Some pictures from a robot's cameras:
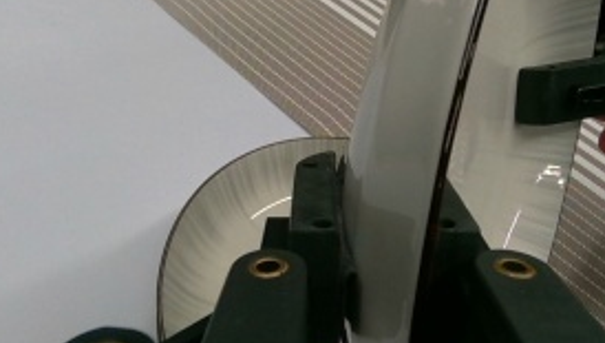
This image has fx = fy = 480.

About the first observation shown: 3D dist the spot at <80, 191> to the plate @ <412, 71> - 22.5 cm
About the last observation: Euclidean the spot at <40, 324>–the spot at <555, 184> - 22.6 cm
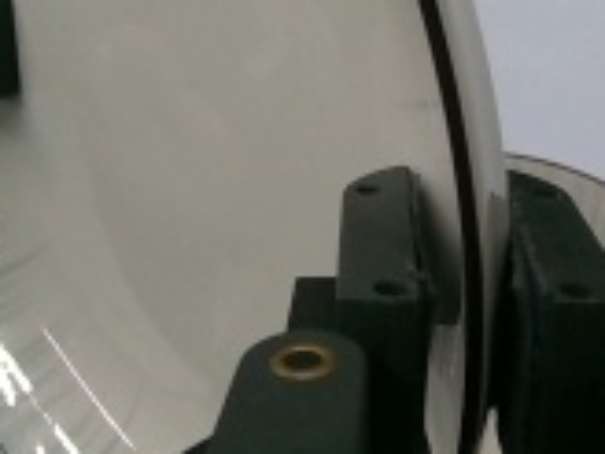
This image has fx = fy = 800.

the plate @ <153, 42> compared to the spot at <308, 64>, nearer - the spot at <308, 64>
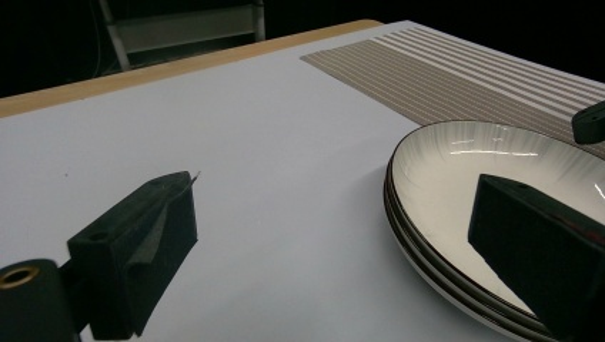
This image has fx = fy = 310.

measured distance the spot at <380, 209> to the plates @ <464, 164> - 8.9 cm
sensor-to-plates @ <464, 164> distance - 26.8 cm
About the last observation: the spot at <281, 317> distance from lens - 18.2 cm
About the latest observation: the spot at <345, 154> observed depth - 29.9 cm
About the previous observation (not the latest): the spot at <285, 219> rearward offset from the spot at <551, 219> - 5.3 cm
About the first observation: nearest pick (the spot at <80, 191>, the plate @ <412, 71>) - the plate @ <412, 71>
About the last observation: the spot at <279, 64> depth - 44.6 cm
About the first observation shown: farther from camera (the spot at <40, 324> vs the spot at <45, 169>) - the spot at <45, 169>
